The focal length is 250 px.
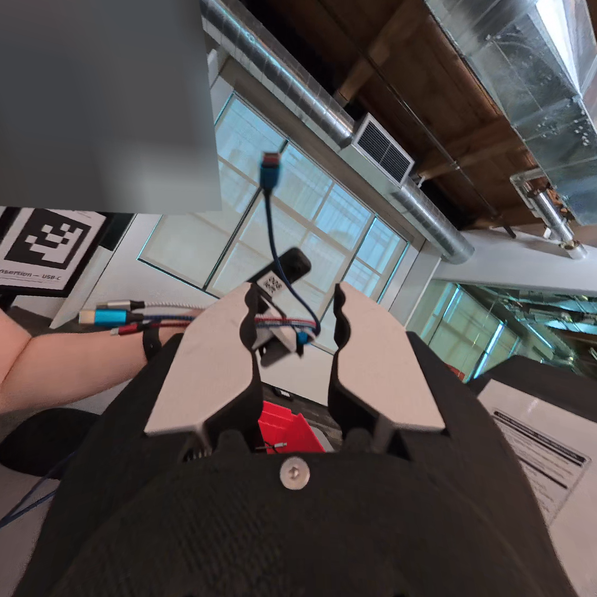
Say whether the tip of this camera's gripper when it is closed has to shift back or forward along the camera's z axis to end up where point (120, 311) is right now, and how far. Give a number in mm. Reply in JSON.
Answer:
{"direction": "forward", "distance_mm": 84}

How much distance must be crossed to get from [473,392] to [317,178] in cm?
319.0

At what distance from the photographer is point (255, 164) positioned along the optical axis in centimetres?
289.9

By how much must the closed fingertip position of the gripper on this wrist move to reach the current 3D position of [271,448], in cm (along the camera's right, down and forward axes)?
(-6.7, 38.5, 48.6)

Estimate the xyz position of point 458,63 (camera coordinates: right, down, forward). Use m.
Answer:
(1.296, -1.900, 2.028)

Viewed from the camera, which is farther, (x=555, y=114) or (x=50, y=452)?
(x=555, y=114)

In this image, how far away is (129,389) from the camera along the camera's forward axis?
0.235 feet

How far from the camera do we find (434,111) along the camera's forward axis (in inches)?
97.74

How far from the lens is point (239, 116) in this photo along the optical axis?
275.5cm

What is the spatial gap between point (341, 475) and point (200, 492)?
0.027 m

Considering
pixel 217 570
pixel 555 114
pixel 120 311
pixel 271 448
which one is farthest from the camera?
pixel 555 114

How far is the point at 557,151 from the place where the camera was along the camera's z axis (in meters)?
1.596

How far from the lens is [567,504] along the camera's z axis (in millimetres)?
334

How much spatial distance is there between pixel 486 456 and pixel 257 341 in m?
0.227

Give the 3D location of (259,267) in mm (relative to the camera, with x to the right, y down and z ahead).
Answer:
(-486, -381, 3118)

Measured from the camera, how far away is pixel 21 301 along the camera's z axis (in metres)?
2.052

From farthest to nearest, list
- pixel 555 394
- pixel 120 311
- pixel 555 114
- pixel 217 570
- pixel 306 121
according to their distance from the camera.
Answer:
pixel 306 121 > pixel 555 114 > pixel 555 394 > pixel 120 311 > pixel 217 570

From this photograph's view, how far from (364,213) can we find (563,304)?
103.51 inches

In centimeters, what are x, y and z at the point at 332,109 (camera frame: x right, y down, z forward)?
(30.9, -171.5, 227.4)

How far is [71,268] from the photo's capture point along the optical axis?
758 millimetres

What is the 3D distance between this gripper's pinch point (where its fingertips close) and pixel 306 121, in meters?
2.790

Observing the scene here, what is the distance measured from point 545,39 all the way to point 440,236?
2.034 meters

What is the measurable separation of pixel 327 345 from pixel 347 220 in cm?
177.8

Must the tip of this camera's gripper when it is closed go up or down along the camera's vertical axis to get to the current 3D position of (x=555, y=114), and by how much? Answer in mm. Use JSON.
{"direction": "up", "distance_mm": 1043}

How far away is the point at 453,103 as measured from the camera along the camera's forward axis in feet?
7.656

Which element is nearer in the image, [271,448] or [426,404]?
[426,404]

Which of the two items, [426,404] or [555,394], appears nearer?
[426,404]
